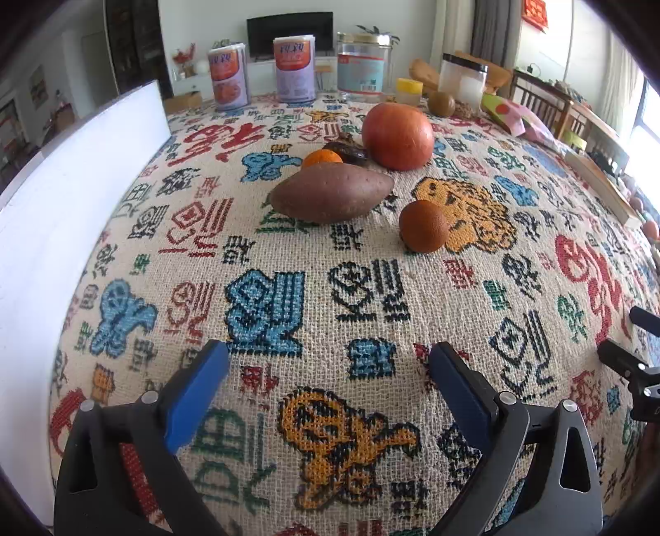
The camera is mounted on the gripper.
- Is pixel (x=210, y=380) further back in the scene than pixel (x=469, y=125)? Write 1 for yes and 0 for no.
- 0
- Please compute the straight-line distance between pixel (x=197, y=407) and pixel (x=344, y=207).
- About 126 mm.
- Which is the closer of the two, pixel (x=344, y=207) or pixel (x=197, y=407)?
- Pixel (x=197, y=407).
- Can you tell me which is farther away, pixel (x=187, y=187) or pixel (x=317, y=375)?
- Pixel (x=187, y=187).
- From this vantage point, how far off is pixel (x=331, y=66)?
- About 1875 mm.
